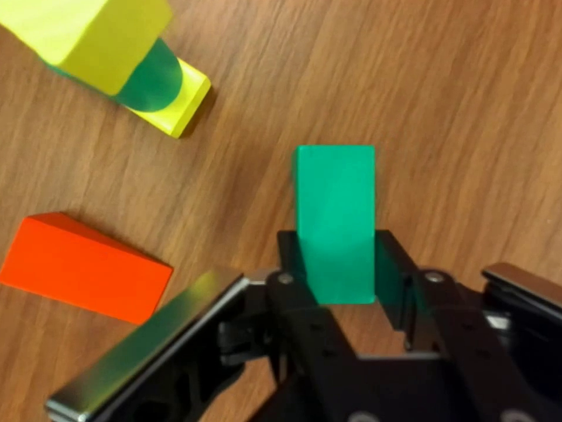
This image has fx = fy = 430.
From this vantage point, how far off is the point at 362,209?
15.6 cm.
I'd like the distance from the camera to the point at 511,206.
18.3 cm.
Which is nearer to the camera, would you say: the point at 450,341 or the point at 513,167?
The point at 450,341.
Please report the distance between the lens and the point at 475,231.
18.4 cm.
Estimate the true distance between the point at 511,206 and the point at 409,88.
6.5 cm.
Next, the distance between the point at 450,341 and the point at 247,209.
11.0 cm.
